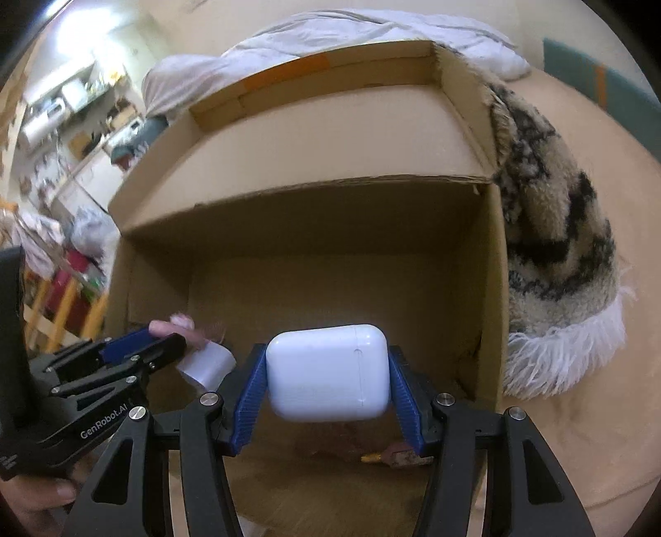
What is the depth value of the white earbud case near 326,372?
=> Around 10 cm
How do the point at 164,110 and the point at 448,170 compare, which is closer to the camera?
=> The point at 448,170
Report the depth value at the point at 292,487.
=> Around 13 cm
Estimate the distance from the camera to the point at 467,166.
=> Around 9 cm
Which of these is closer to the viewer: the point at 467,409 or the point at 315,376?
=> The point at 467,409
